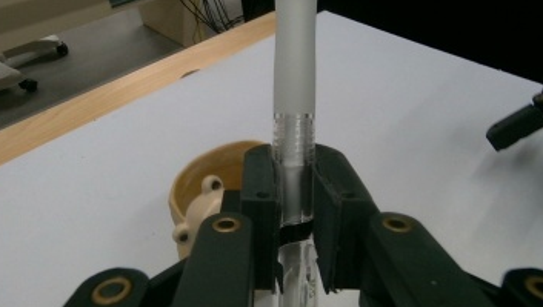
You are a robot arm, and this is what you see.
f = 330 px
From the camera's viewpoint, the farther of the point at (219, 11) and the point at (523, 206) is the point at (219, 11).
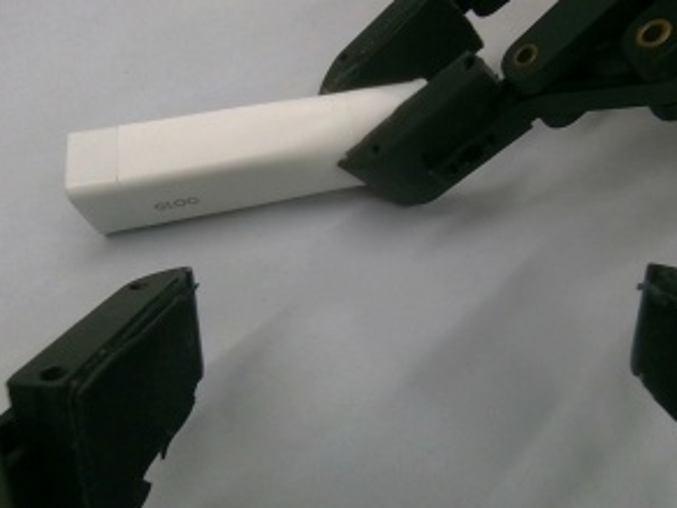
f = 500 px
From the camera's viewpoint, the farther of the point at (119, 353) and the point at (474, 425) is the point at (474, 425).
